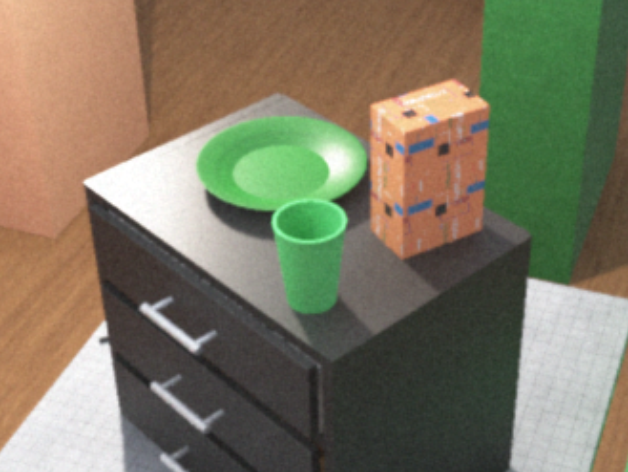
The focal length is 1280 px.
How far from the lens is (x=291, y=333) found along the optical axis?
1.298 metres

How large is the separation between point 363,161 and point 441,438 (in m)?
0.336

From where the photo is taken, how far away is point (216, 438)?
1.535 m

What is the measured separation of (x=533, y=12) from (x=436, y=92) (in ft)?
4.503

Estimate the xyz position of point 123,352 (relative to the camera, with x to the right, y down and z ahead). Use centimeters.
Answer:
(-24.0, 14.7, 162.1)

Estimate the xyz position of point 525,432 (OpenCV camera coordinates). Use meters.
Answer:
(0.281, 0.261, 1.690)

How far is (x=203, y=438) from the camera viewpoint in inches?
60.80

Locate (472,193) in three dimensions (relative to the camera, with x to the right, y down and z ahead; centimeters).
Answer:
(17.3, -4.6, 139.0)

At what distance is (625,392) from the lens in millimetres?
2728

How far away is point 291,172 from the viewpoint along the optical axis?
1524 mm

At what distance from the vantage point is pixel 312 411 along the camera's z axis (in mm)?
1315

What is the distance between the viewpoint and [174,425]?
1.593m

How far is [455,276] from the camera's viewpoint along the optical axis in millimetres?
1363

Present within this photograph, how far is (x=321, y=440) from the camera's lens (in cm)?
134.5
